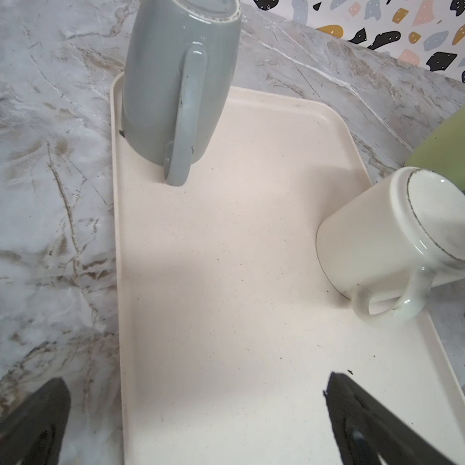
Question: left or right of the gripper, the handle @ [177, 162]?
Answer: left

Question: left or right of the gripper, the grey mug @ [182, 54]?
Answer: left

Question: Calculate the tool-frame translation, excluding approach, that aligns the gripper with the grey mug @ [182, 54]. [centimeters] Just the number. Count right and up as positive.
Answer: (-1.0, 11.1)

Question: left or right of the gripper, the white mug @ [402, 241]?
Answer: right

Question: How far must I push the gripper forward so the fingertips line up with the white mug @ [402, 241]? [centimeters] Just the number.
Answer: 9.2

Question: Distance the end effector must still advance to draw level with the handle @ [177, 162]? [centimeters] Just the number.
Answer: 11.7

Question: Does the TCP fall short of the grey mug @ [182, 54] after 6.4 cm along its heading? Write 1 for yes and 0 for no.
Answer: 1

